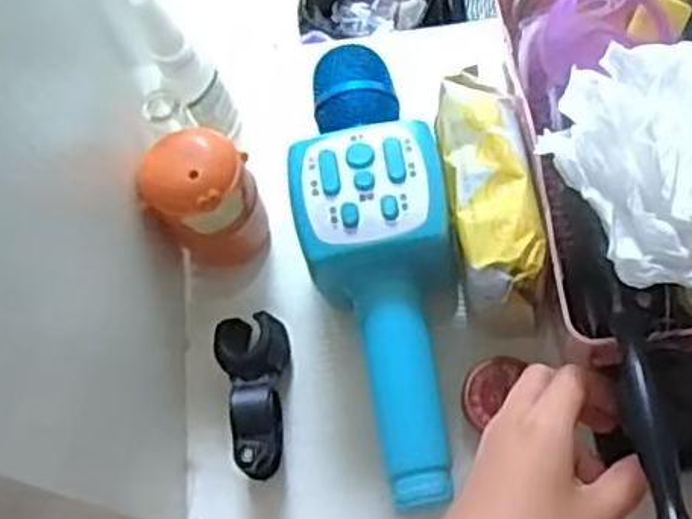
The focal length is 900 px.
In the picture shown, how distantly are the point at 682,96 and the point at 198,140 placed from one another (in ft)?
0.772

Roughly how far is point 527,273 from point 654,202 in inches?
3.06

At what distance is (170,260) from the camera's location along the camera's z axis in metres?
0.500

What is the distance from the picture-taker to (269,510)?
18.10 inches

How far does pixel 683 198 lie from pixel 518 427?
11.7 cm

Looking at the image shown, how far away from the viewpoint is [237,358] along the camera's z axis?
0.463 metres

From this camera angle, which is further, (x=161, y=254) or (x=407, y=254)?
(x=161, y=254)

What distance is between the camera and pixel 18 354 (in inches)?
22.66

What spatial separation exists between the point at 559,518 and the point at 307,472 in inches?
6.43

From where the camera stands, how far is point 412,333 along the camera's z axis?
1.420 feet

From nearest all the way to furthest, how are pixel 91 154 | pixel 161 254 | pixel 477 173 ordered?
1. pixel 477 173
2. pixel 161 254
3. pixel 91 154

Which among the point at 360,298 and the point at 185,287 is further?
the point at 185,287

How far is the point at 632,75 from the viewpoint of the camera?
1.215 feet

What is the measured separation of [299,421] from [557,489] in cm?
17.3

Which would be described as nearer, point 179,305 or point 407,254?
point 407,254

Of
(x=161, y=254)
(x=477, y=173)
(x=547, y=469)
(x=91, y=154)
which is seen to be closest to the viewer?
(x=547, y=469)

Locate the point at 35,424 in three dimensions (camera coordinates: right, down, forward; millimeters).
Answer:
(-186, 100, 598)

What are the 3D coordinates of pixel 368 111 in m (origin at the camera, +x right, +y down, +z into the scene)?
(0.013, -0.081, 0.489)

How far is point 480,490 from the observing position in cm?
34.6

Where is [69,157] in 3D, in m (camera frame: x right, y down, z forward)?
(-0.153, -0.059, 0.536)

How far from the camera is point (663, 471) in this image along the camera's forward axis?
32.3 centimetres

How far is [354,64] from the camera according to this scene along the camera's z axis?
1.617ft

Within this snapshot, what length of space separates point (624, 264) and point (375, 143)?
150mm
